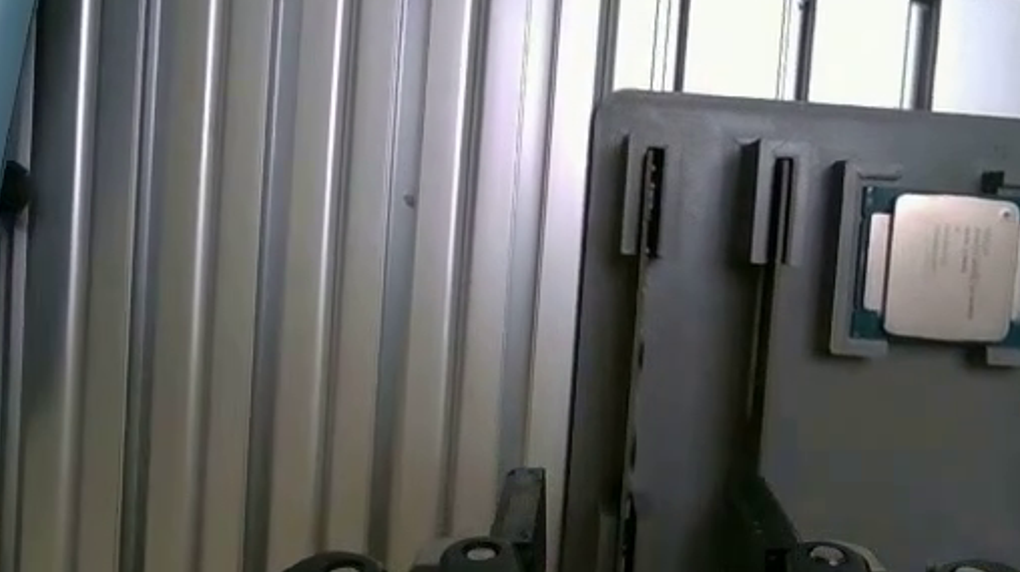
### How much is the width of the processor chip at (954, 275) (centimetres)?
3.8

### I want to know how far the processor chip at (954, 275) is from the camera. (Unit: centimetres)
22.9

